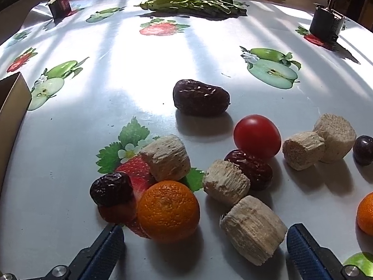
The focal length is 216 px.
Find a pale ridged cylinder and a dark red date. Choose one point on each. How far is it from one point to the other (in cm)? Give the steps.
Pale ridged cylinder: pixel (252, 234), depth ~ 9.7 cm
Dark red date: pixel (251, 167), depth ~ 12.3 cm
Difference across the image ~ 3.1 cm
Depth difference = 12.3 - 9.7 = 2.6 cm
Total distance = sqrt(difference across the image**2 + depth difference**2) = sqrt(3.1**2 + 2.6**2) = 4.0 cm
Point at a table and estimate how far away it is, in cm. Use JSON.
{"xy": [143, 68], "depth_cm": 20.5}
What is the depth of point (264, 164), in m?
0.13
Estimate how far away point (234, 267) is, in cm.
11.0
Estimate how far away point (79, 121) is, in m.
0.16
